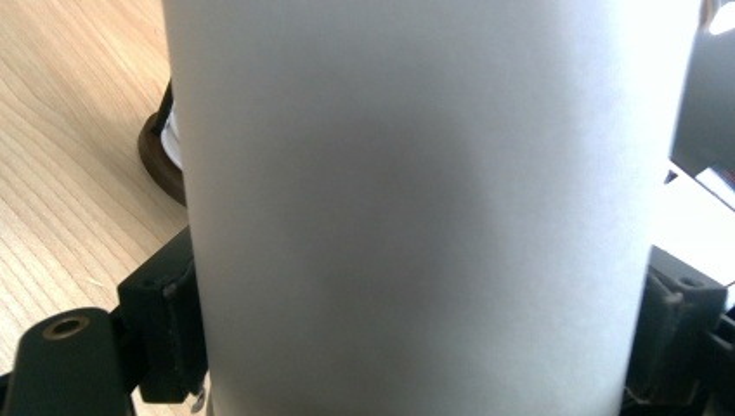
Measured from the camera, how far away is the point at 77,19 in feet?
0.986

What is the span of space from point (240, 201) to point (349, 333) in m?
0.024

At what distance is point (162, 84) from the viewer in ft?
1.049

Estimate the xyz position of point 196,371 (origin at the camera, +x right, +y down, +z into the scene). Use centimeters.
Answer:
(-3.2, 3.1, 7.0)

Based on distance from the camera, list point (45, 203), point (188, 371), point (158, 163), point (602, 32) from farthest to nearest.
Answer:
point (158, 163), point (45, 203), point (188, 371), point (602, 32)

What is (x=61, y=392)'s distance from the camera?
0.047 m

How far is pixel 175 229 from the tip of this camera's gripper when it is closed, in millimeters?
168

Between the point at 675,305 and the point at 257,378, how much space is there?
6.9cm

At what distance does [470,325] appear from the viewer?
5.2cm

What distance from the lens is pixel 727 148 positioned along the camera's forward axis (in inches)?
88.90

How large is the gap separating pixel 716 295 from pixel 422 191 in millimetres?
54

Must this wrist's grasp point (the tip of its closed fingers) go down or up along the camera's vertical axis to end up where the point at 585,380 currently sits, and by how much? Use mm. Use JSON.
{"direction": "down", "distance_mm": 21}

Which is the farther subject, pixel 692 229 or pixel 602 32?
pixel 692 229

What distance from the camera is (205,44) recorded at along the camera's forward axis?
0.162ft

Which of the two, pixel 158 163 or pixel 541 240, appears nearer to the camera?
pixel 541 240

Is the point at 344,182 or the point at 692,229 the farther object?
the point at 692,229

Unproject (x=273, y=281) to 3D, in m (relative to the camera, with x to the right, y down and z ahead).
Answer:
(-0.014, 0.011, 0.055)

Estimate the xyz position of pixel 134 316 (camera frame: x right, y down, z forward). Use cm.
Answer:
(-3.9, 1.8, 6.3)

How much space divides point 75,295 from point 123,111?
0.152 meters

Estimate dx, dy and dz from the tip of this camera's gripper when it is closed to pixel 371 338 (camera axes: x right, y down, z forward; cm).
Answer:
(-0.8, 1.2, -5.8)

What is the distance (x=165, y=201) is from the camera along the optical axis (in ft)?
0.773

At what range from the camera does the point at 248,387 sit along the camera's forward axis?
0.210 ft

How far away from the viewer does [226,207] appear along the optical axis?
55 millimetres

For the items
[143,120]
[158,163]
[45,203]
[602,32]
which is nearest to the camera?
[602,32]

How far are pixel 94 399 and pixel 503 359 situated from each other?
5.4 centimetres

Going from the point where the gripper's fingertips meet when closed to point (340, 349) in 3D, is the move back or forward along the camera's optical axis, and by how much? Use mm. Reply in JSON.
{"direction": "back", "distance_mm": 57}

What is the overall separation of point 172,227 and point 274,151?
20.6cm
